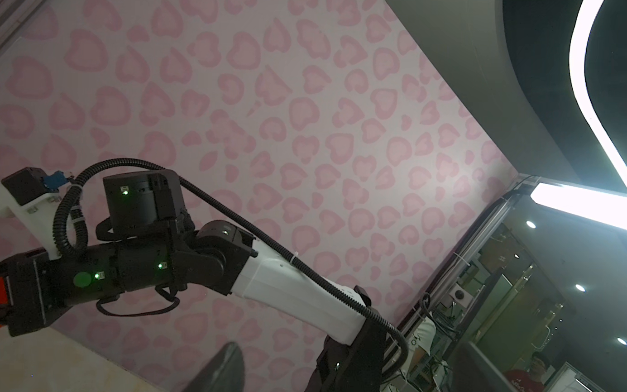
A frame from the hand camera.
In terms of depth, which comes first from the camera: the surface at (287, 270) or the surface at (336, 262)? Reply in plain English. The surface at (287, 270) is closest.
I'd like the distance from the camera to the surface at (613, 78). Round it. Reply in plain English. It's about 65 inches away.
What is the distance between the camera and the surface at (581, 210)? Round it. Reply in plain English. 24 inches, roughly.
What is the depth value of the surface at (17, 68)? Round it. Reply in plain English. The depth is 24 inches.
